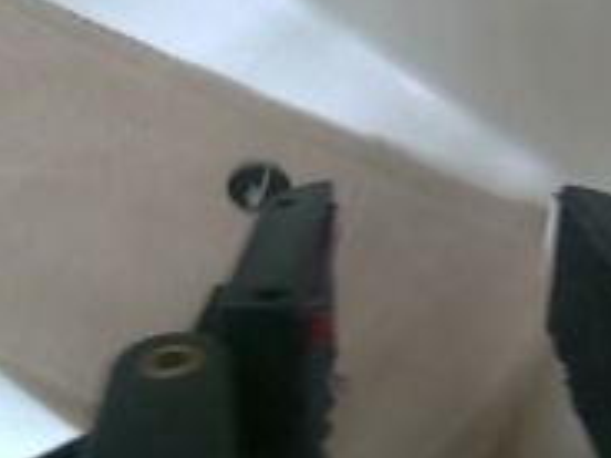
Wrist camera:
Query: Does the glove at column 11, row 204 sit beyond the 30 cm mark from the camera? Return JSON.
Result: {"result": false}
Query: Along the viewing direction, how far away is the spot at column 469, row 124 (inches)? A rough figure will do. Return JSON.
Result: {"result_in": 8}
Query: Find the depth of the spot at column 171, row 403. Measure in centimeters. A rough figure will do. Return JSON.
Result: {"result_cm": 7}
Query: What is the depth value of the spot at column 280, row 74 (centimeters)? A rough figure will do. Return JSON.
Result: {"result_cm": 22}
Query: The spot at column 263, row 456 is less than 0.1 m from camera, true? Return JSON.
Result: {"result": true}
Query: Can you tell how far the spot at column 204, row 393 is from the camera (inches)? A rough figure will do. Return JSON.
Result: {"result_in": 3}
